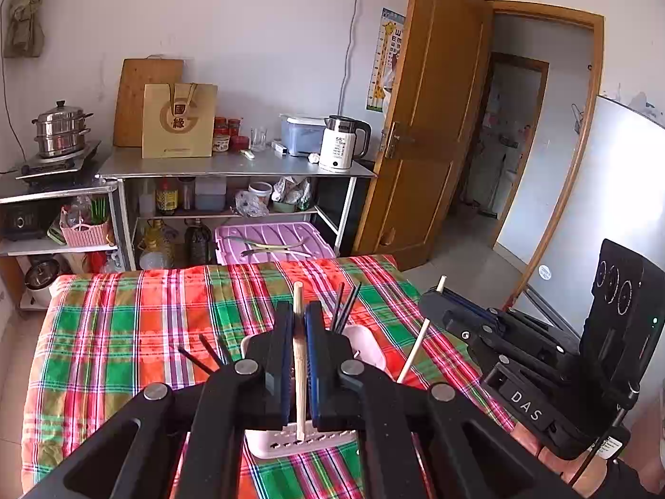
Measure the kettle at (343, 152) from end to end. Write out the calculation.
Real span ≈ 24.6 cm
Opposite edges: (340, 172), (349, 117)
Span in pixels = √((349 − 340)² + (172 − 117)²) = 56 px
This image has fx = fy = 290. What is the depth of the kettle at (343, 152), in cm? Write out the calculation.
Distance = focal length × real span / span in pixels = 290 × 24.6 / 56 = 127.4 cm
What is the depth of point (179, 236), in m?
1.517
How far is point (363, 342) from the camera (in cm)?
32.7
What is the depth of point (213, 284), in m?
0.545
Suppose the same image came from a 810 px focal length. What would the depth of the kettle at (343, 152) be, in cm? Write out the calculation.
Distance = focal length × real span / span in pixels = 810 × 24.6 / 56 = 355.8 cm
